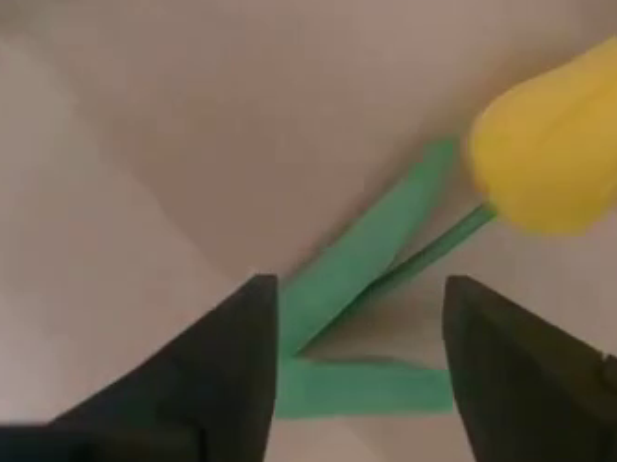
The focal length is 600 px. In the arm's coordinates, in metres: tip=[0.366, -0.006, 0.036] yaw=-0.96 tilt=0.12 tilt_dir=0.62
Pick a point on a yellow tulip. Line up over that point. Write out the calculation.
Yellow tulip: pixel (582, 135)
Spot straight below the gripper: (347, 239)
Error right in the picture ≈ 0.043 m
Error up in the picture ≈ 0.028 m
Picture right, in the arm's axes = (cos(yaw), sin(yaw)) = (cos(-0.96), sin(-0.96)) = (0.574, -0.819)
Picture up, in the arm's axes = (-sin(yaw), cos(yaw)) = (0.819, 0.574)
Move = error right × picture right + error up × picture up = 0.043 × (0.574, -0.819) + 0.028 × (0.819, 0.574) = (0.048, -0.019) m
Goal = tip + move = (0.366, -0.006) + (0.048, -0.019) = (0.414, -0.025) m
Distance to move = √(0.048² + (-0.019)²) = 0.052 m
Lined up to begin with (within 0.02 m)? 0.052 ≥ 0.02, so no
